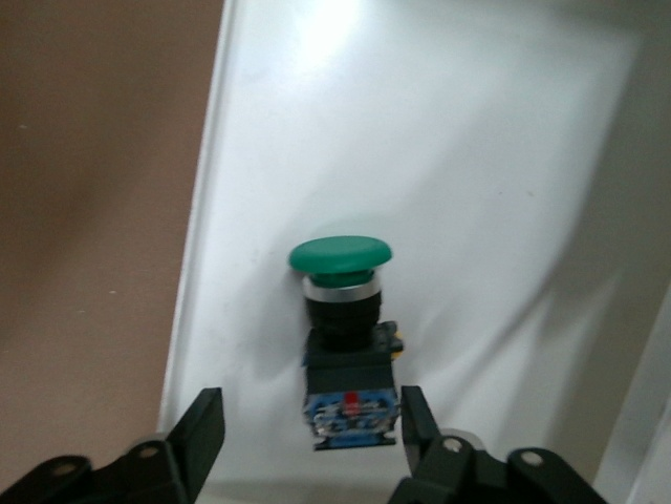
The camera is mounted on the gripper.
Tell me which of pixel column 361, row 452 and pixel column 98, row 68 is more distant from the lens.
It's pixel column 361, row 452.

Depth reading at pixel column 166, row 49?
19.9 centimeters or so.

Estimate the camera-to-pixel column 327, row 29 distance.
Estimated at 18.9 centimeters.

